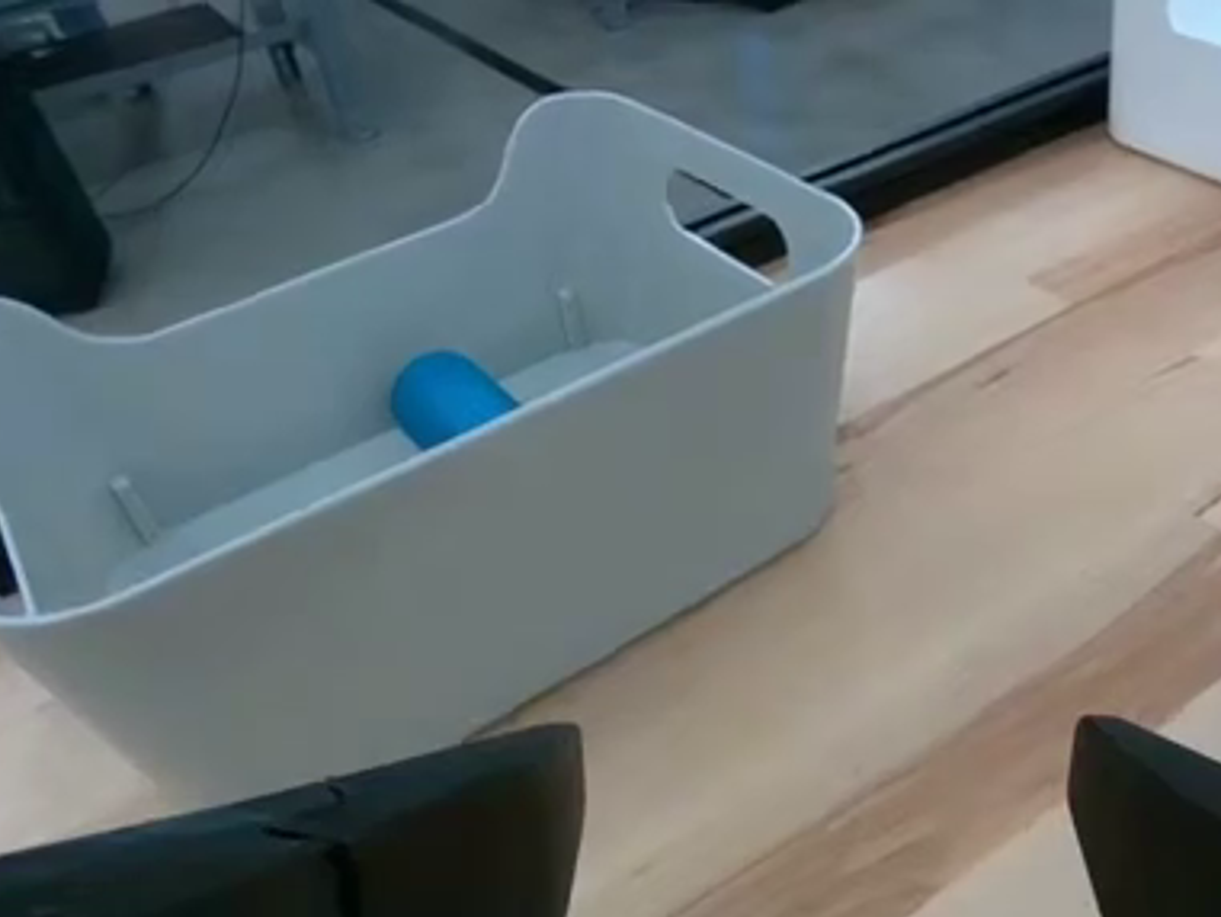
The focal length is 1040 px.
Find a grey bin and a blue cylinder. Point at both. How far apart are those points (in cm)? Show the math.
Grey bin: pixel (382, 479), depth ≈ 18.2 cm
Blue cylinder: pixel (453, 395), depth ≈ 30.8 cm
Gap across the image ≈ 4.3 cm
Depth gap = 30.8 - 18.2 = 12.6 cm
Distance = √(gap across the image² + depth gap²) = √(4.3² + 12.6²) = 13.3 cm
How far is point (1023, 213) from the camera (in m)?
0.400
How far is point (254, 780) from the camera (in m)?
0.208
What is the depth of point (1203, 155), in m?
0.402
